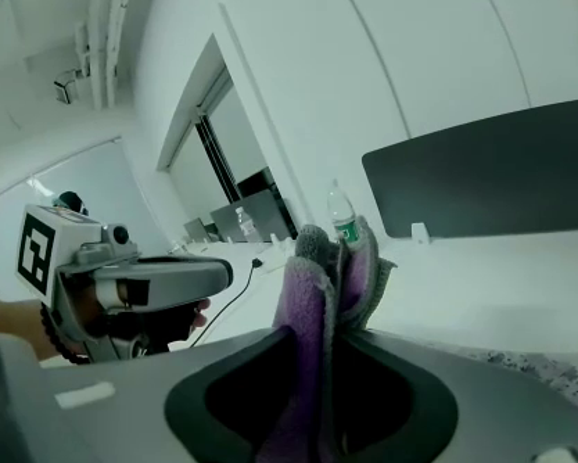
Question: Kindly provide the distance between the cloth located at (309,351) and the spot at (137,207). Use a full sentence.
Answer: distance from the cloth located at (309,351) to the spot at (137,207) is roughly 114.8 inches

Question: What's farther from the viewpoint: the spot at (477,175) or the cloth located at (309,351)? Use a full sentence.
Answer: Of the spot at (477,175) and the cloth located at (309,351), the one with the larger depth is the spot at (477,175).

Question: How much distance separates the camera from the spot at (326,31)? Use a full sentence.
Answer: The picture puts the spot at (326,31) at a depth of 17.7 inches.

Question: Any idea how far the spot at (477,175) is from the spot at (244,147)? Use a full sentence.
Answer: Measured point to point, the spot at (477,175) and the spot at (244,147) are 48.4 inches apart.

